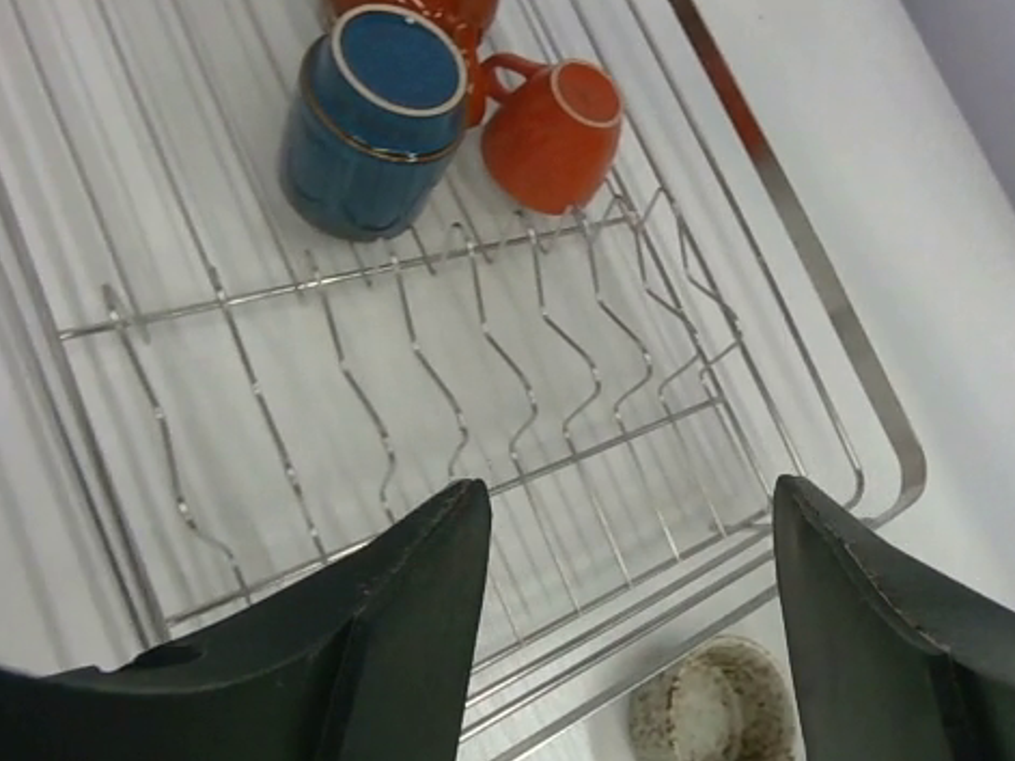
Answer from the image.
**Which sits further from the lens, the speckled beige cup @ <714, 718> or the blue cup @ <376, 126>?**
the speckled beige cup

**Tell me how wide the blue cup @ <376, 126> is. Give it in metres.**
around 0.059 metres

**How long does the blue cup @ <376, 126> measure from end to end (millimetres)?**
around 96 millimetres

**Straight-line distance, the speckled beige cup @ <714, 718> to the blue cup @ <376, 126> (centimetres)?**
around 30.0 centimetres

